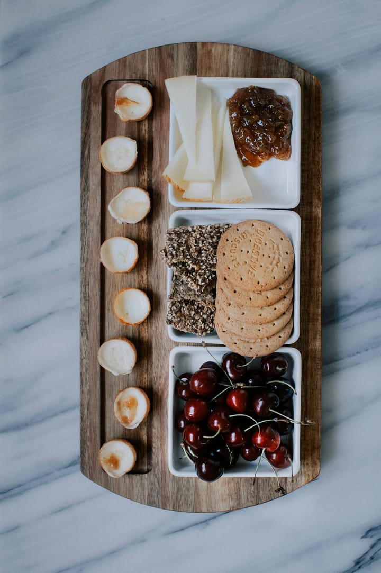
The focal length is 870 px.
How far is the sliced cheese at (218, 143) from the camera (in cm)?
80.1
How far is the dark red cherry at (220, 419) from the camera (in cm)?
76.2
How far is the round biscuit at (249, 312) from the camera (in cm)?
76.7
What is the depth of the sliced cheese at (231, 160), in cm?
79.0
